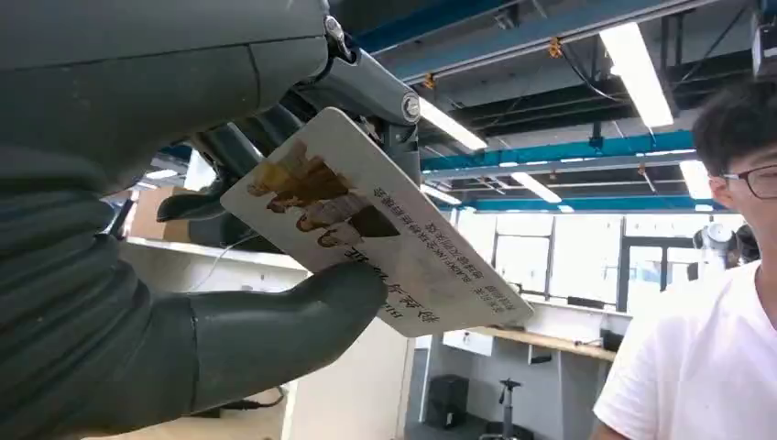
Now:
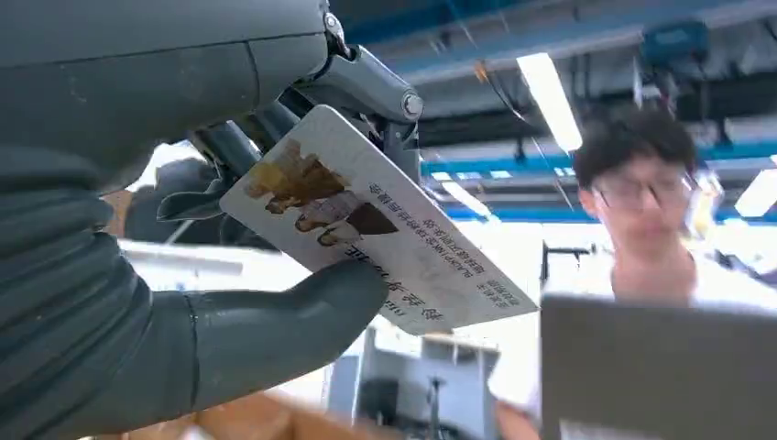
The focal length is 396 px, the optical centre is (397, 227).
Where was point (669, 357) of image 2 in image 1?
out of view
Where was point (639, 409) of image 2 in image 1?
out of view
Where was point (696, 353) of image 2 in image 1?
out of view
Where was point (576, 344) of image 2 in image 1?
out of view
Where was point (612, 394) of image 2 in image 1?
out of view
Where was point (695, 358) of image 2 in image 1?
out of view
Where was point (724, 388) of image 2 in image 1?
out of view
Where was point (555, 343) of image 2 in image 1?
out of view
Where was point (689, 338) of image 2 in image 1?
out of view
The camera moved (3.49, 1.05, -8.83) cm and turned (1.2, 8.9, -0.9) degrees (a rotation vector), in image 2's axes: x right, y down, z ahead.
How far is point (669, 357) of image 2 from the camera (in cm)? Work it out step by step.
Same point in image 1: out of view, so can't triangulate
Estimated depth: about 21.4 cm
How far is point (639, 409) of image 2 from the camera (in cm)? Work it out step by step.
Same point in image 1: out of view, so can't triangulate
Estimated depth: about 22.2 cm
